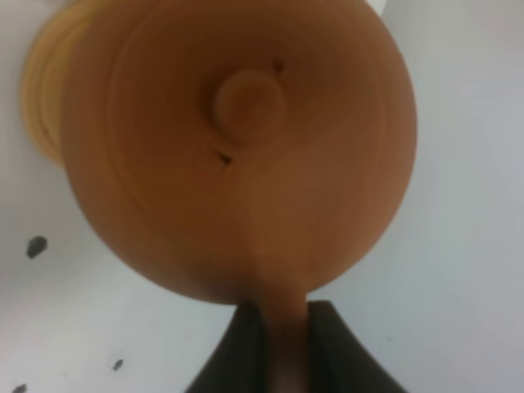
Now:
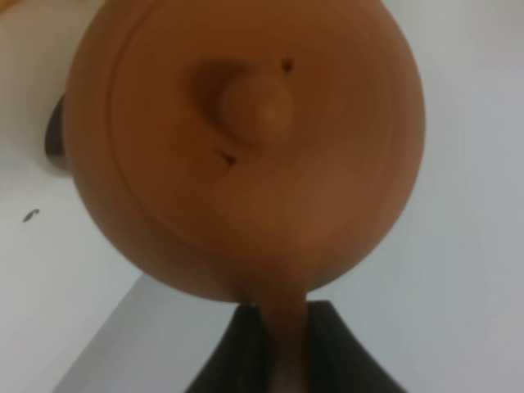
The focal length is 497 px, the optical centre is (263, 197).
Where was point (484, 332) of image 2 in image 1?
out of view
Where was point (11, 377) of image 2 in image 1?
[192, 369]
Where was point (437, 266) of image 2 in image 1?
out of view
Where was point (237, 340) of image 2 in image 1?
on the gripper
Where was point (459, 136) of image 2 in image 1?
out of view
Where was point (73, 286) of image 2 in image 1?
hidden
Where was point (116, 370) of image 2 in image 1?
hidden
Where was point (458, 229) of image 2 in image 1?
out of view
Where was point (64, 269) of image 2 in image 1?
hidden
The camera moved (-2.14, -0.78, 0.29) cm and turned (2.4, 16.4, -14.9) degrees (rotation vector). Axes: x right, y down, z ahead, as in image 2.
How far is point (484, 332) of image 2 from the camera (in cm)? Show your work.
Same point in image 1: out of view, so can't triangulate
Depth ~ 45.2 cm
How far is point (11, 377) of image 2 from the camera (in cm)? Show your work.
Same point in image 1: (192, 369)
Lens distortion: small
With the camera's turn undone = (192, 369) rotated by (-2.4, -16.4, 14.9) degrees = (-17, 365)
Parallax in x = -17 - 11 = -28 px
Pixels from centre = -17 - 263 = -280 px
Depth = (focal length * move right - pixels from centre * move ahead) / parallax = (497 * (-2.14) - (-280) * 0.29) / (-28) = (-1063.58 - (-81.2)) / (-28) = -982.38 / (-28) = 35.1 cm
